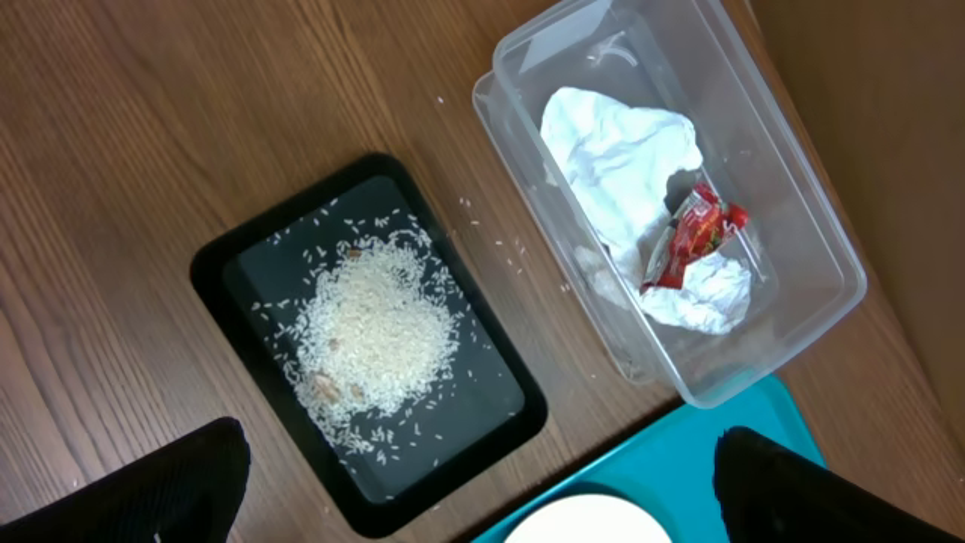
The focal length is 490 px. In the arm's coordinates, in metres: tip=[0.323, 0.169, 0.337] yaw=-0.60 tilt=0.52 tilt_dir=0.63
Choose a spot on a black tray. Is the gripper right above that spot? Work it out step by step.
Black tray: at (249, 269)
Spot straight below the gripper: (408, 324)
Gap right in the picture ≈ -0.133 m
Gap up in the picture ≈ 0.045 m
Picture right, in the arm's axes = (cos(yaw), sin(yaw)) = (cos(-0.60), sin(-0.60)) = (0.825, -0.565)
Picture up, in the arm's axes = (-sin(yaw), cos(yaw)) = (0.565, 0.825)
Move = gap right · picture right + gap up · picture up = -0.133 · (0.825, -0.565) + 0.045 · (0.565, 0.825) = (-0.084, 0.112) m
Target = tip + move = (0.323, 0.169) + (-0.084, 0.112) = (0.239, 0.281) m
Length of the move = √((-0.084)² + 0.112²) = 0.140 m
Lined up (within 0.02 m)? 0.140 ≥ 0.02, so no
